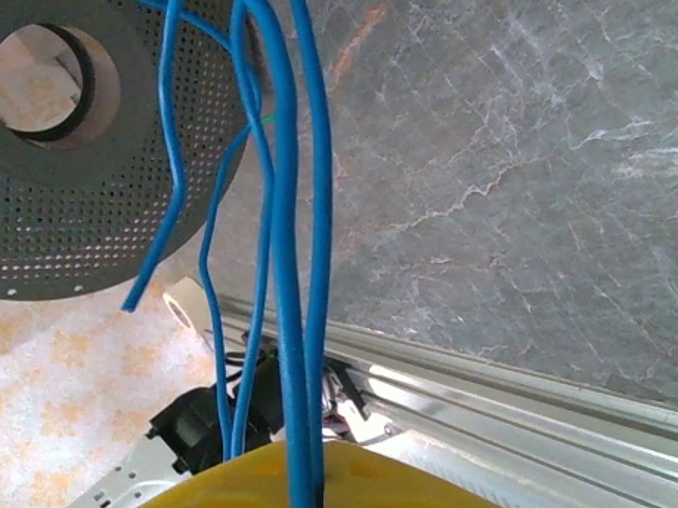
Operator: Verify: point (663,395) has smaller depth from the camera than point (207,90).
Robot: yes
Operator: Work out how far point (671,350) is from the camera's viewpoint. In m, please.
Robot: 0.225 meters
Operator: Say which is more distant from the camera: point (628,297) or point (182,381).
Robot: point (182,381)
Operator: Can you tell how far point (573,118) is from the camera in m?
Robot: 0.197 meters
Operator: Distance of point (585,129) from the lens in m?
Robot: 0.196 meters
